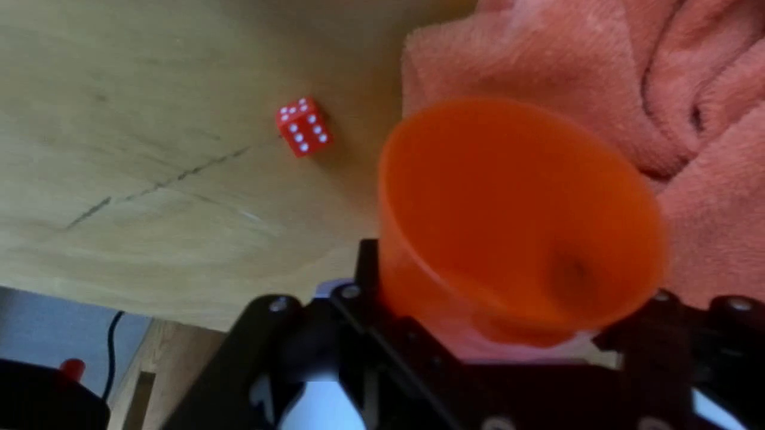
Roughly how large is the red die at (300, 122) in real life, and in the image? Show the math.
Real span: about 1.9 cm
Edges: (291, 103), (314, 152)
Apparent span = sqrt((314 - 291)^2 + (152 - 103)^2) = 54 px
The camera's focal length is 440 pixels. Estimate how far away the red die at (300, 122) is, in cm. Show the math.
Depth = focal length * real span / apparent span = 440 * 1.9 / 54 = 15.5 cm
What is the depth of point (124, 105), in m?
0.148
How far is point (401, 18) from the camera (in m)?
0.155
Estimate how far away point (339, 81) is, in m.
0.161
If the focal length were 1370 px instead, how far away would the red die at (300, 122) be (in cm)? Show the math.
Depth = focal length * real span / apparent span = 1370 * 1.9 / 54 = 48.2 cm
